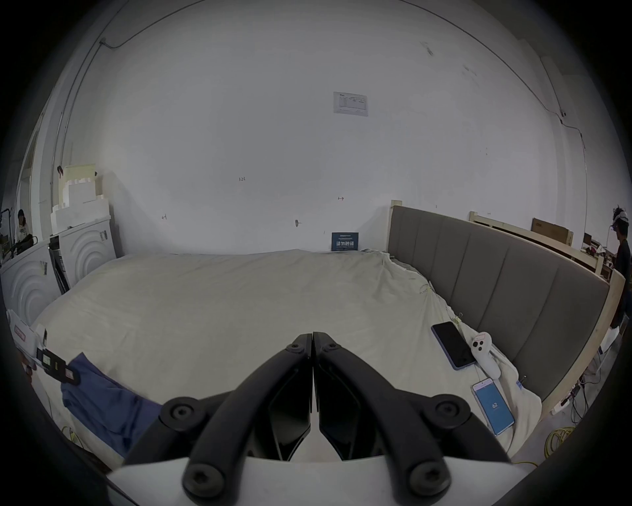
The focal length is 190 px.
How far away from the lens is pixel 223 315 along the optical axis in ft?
1.732

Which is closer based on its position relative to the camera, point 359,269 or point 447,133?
point 359,269

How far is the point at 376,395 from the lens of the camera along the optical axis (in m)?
0.050

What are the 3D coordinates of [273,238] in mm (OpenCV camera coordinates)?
(-273, -97, 1167)

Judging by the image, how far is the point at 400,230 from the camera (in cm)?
95.7

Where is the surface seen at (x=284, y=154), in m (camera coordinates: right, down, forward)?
(-0.191, -0.592, 1.015)

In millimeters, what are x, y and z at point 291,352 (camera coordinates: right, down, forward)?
(-12, 47, 81)

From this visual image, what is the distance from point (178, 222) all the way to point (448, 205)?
1992 millimetres

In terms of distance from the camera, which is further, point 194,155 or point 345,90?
point 194,155

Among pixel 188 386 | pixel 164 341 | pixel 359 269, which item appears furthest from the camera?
pixel 359 269

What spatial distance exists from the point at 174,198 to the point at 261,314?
1.097 m

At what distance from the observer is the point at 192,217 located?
107.5 centimetres

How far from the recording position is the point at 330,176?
3.537 feet

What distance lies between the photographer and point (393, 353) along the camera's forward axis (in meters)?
0.396

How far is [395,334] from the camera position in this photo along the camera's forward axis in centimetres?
45.3

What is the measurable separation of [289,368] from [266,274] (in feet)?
2.593

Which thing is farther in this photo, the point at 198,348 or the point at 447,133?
the point at 447,133

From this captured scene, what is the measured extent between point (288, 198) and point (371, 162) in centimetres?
57.3

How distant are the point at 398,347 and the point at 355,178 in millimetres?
982

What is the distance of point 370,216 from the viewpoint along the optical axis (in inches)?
46.21

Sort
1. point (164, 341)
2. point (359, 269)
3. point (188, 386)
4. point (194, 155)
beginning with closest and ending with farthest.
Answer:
1. point (188, 386)
2. point (164, 341)
3. point (359, 269)
4. point (194, 155)

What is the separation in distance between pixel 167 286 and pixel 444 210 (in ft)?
5.856

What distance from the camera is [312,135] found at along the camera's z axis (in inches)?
38.85
